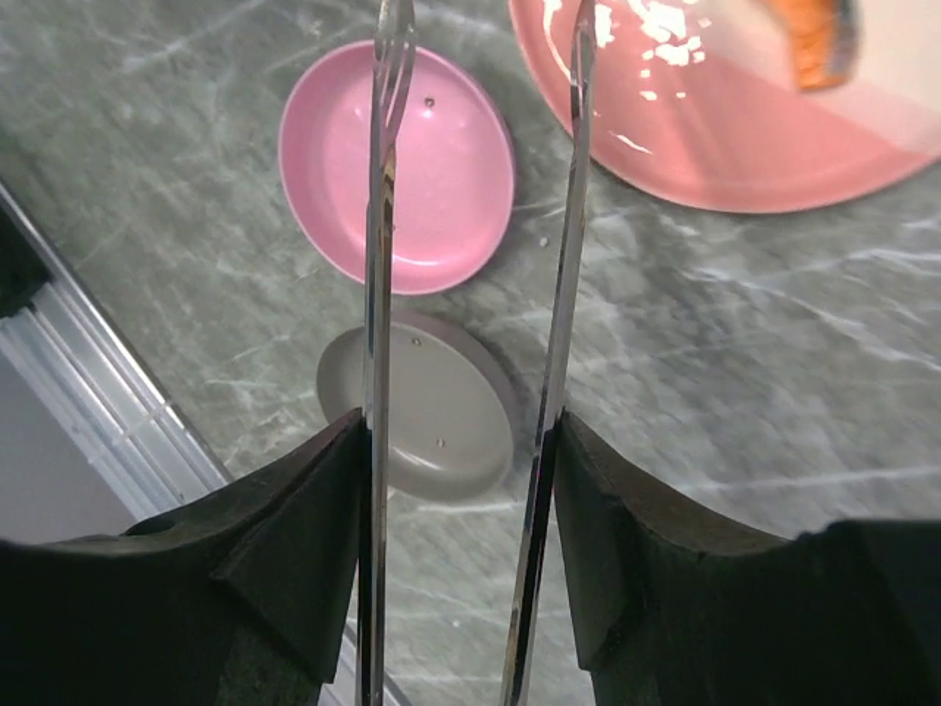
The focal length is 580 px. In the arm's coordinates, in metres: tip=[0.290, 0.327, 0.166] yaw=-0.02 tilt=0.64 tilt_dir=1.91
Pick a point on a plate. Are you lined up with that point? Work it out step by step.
Plate: pixel (703, 121)
Going straight down, the gripper lands at: (551, 304)
Error right in the picture ≈ 0.063 m
Error up in the picture ≈ 0.083 m
Picture right, in the arm's axes = (cos(yaw), sin(yaw)) = (cos(-0.02), sin(-0.02)) = (1.000, -0.020)
Picture up, in the arm's axes = (-sin(yaw), cos(yaw)) = (0.020, 1.000)
Move = error right × picture right + error up × picture up = 0.063 × (1.000, -0.020) + 0.083 × (0.020, 1.000) = (0.065, 0.082) m
Goal = tip + move = (0.290, 0.327) + (0.065, 0.082) = (0.355, 0.409) m
Distance to move = √(0.065² + 0.082²) = 0.105 m
Lined up (within 0.02 m)? 0.105 ≥ 0.02, so no
